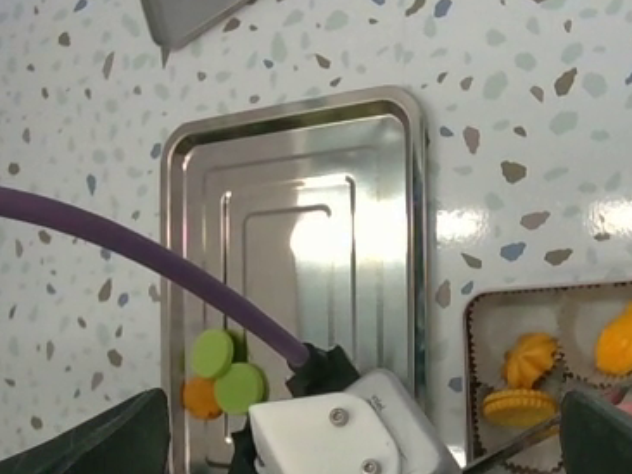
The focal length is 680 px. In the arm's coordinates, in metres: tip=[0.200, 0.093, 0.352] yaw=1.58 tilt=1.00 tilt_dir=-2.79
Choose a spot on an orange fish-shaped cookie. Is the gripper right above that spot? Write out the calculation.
Orange fish-shaped cookie: pixel (625, 342)
Going straight down, the gripper lands at: (599, 373)
Offset right in the image ≈ 0.016 m
Offset up in the image ≈ 0.020 m
Image right, in the arm's axes = (cos(yaw), sin(yaw)) = (cos(1.58), sin(1.58)) = (-0.009, 1.000)
Image up, in the arm's axes = (-sin(yaw), cos(yaw)) = (-1.000, -0.009)
Move = offset right * image right + offset up * image up = 0.016 * (-0.009, 1.000) + 0.020 * (-1.000, -0.009) = (-0.020, 0.016) m
New position = tip + move = (0.200, 0.093) + (-0.020, 0.016) = (0.180, 0.109) m
Distance to move = sqrt((-0.020)^2 + 0.016^2) = 0.026 m
Lined up (within 0.02 m)? 0.026 >= 0.02, so no
